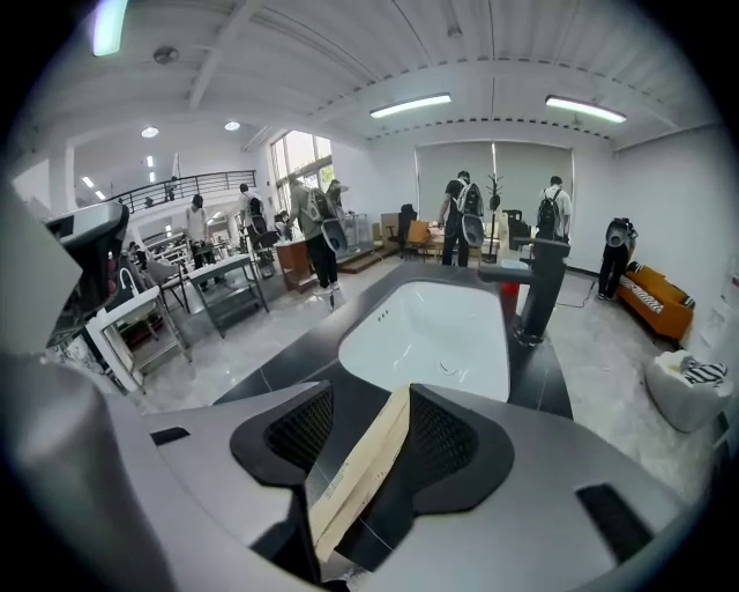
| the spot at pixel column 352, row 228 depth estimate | 440 centimeters |
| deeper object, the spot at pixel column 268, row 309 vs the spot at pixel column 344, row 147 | the spot at pixel column 344, row 147 |
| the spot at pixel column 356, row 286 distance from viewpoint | 279 centimeters |
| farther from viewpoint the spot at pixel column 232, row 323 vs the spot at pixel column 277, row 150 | the spot at pixel column 277, row 150 |
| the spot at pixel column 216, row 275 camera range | 154 centimeters |
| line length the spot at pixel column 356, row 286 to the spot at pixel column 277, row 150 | 641 centimeters |
